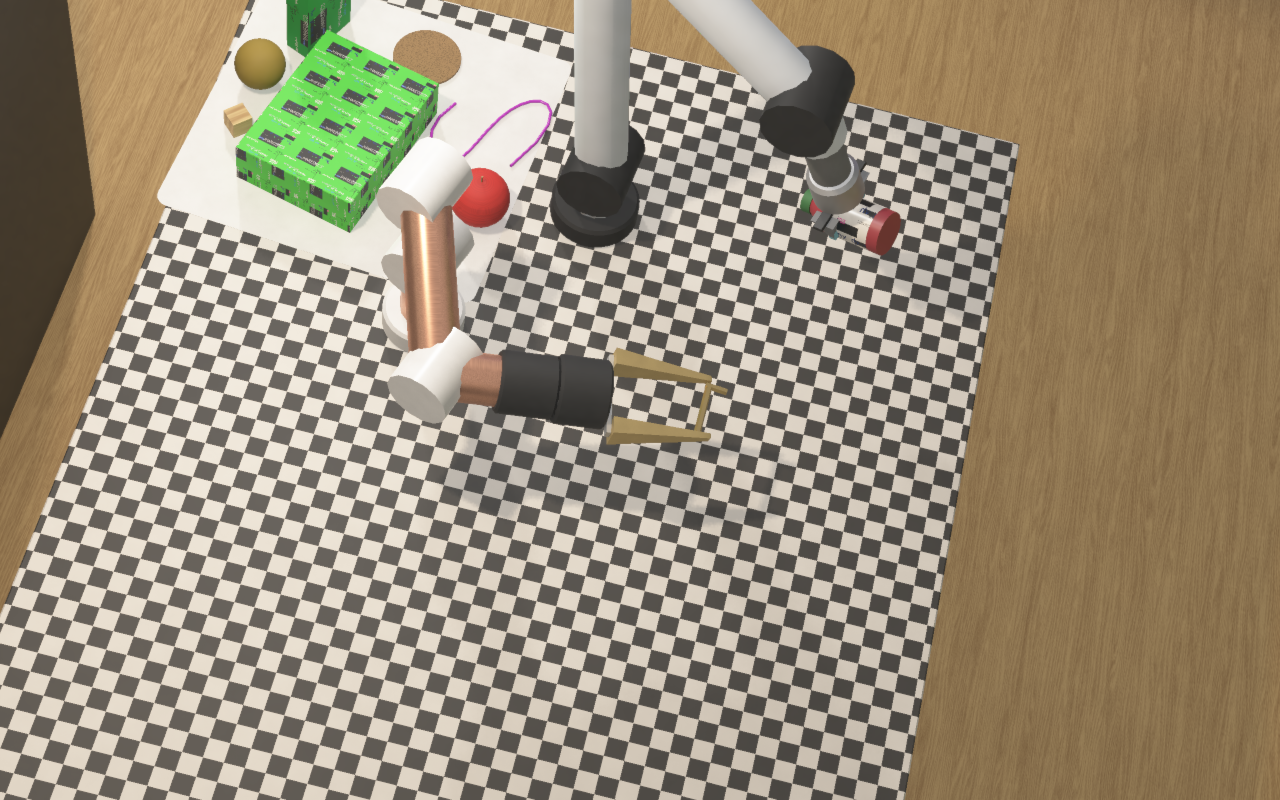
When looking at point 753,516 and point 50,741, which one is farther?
point 753,516

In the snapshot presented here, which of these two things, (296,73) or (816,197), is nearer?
(816,197)

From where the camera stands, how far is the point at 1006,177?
3.279 meters

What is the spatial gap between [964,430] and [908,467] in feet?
0.310

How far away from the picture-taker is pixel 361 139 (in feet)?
10.201

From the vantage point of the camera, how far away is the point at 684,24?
4326mm

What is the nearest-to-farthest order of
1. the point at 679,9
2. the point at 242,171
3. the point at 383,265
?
1. the point at 679,9
2. the point at 383,265
3. the point at 242,171

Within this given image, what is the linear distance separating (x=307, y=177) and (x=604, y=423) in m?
0.551

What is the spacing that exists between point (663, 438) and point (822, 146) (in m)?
0.380

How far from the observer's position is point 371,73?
10.383 feet

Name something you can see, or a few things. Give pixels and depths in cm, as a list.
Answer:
- hex key (705, 401): 285.5 cm
- ball (260, 64): 315.8 cm

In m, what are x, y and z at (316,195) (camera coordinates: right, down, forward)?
(-0.406, -0.257, 3.079)

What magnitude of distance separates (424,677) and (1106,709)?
133.7cm

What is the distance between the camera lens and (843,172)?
2.885m

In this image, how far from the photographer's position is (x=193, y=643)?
280.0cm

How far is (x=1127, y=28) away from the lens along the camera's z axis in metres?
4.440

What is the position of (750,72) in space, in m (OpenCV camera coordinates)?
(0.124, -0.366, 2.743)

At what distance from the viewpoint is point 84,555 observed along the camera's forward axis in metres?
2.841
